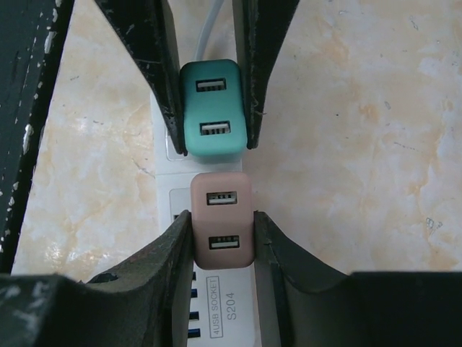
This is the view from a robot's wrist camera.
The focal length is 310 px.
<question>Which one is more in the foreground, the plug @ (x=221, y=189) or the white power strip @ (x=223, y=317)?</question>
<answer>The plug</answer>
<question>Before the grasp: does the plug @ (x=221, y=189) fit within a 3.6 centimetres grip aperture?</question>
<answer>Yes</answer>
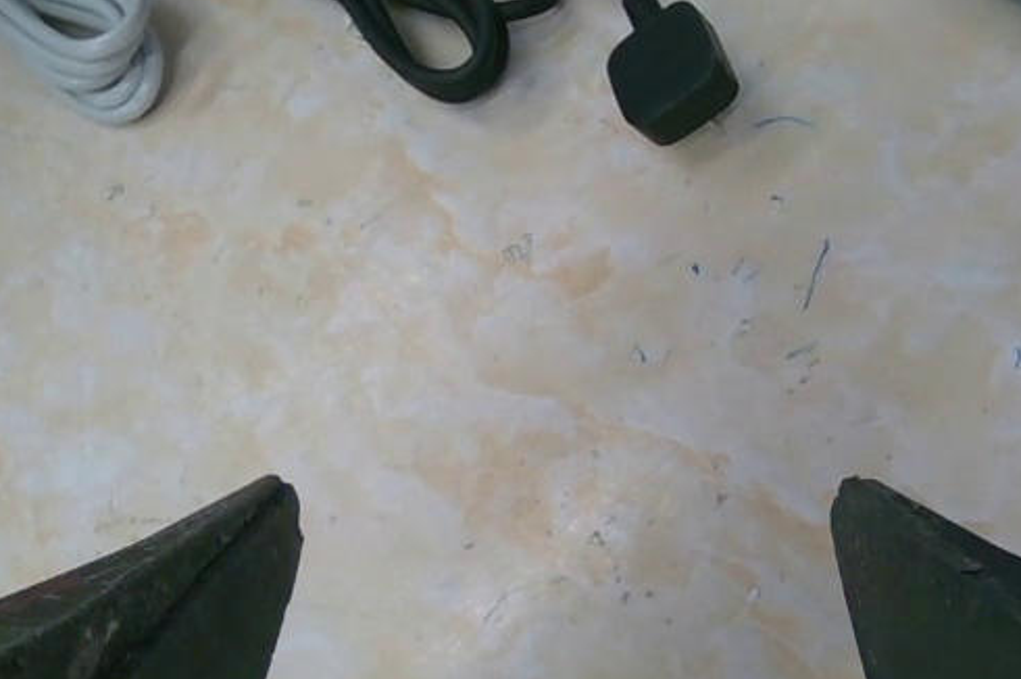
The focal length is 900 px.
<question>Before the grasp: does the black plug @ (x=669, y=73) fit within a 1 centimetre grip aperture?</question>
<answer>No</answer>
